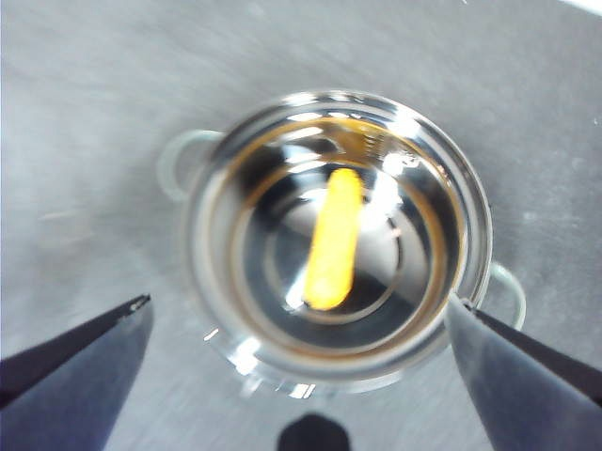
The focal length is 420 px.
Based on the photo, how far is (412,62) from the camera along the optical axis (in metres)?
0.518

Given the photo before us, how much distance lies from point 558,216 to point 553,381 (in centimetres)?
42.2

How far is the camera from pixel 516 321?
1.384 feet

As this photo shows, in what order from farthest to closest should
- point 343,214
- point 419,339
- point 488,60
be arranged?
1. point 488,60
2. point 343,214
3. point 419,339

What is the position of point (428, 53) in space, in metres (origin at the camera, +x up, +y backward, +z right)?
(0.209, -0.521, 0.146)

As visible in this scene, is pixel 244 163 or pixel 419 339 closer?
pixel 419 339

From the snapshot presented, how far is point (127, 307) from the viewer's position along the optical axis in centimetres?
11.6

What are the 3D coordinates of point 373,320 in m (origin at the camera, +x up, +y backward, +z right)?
(-0.086, -0.373, 0.057)

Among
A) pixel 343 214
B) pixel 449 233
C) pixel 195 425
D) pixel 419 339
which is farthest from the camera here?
pixel 195 425

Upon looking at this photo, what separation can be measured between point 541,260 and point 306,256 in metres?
0.241

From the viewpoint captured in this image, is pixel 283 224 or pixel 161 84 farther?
pixel 161 84

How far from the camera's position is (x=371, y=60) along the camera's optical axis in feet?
1.718

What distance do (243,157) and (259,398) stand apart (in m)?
0.238

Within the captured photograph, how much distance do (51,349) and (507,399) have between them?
104mm

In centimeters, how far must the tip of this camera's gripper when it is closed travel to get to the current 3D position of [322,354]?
19.7

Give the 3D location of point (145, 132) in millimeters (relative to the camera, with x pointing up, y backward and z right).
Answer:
(112, -519, -199)

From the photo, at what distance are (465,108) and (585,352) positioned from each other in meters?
0.285

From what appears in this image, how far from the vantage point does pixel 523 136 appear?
47.8 cm

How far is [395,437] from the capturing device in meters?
0.401

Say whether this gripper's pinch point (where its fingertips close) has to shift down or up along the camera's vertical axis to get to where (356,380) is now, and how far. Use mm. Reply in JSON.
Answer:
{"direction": "down", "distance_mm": 81}

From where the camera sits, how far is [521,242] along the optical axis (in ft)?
1.456

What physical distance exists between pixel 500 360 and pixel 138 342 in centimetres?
9.3

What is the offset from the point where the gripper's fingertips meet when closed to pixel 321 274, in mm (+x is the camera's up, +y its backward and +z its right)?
(-18, -229, 11)

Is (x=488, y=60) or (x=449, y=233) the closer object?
(x=449, y=233)

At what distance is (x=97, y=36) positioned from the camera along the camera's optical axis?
56.4cm

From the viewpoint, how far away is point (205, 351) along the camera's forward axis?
17.26 inches

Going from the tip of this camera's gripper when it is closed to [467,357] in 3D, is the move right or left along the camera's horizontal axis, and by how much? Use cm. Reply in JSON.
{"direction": "right", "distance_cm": 4.5}
